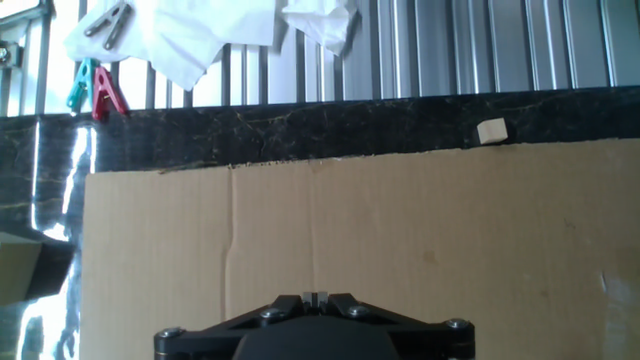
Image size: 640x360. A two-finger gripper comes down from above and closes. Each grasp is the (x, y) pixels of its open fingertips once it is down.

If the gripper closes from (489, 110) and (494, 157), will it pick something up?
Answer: Yes

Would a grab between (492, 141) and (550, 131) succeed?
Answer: No

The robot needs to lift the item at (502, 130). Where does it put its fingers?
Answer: [[470, 136], [511, 130]]

